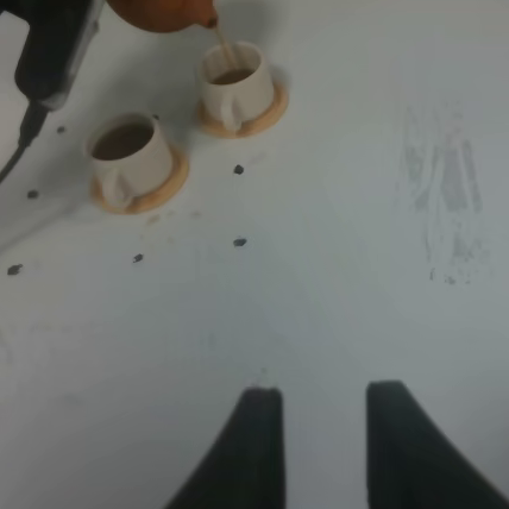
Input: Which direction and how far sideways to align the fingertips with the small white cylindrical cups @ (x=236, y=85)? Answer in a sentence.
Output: The horizontal offset in the image from the tool tip to the small white cylindrical cups @ (x=236, y=85) is 4.3 cm to the left.
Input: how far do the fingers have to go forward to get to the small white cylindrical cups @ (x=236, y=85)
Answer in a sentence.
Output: The forward distance from the fingertips along the gripper's pointing direction to the small white cylindrical cups @ (x=236, y=85) is 43.0 cm.
